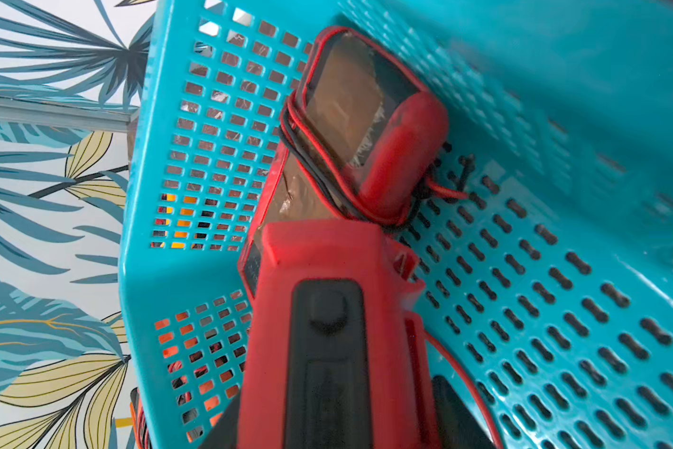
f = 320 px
1. What movement along the gripper's own three axes takes its tips to the basket at (613, 272)? Use a full sentence.
The end effector reaches the basket at (613, 272) with its fingertips after moving 10.1 cm right, 1.3 cm up and 3.6 cm forward.
